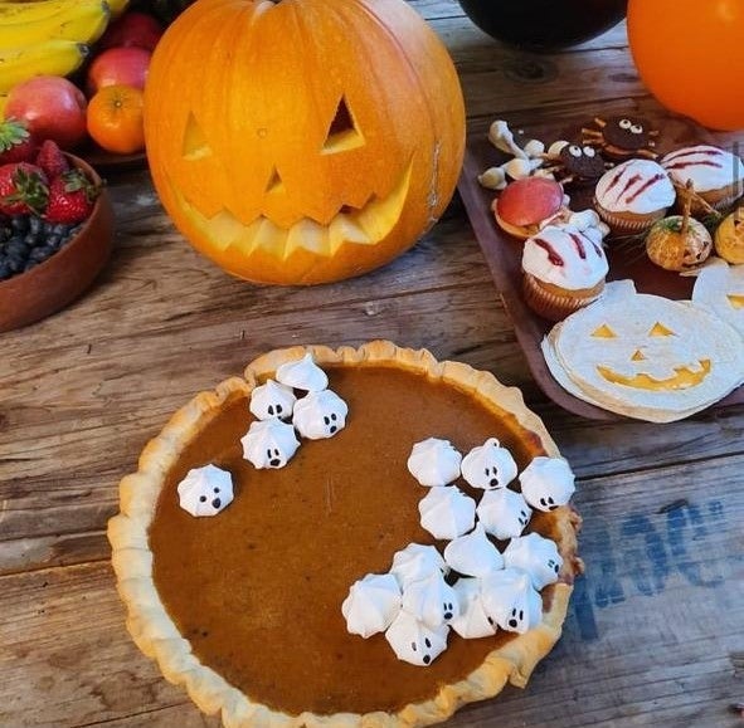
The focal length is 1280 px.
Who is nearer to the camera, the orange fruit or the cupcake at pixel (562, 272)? Should be the cupcake.
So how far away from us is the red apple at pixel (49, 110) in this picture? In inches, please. Depth: 41.3 in.
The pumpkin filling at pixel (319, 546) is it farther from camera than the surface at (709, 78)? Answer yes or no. no
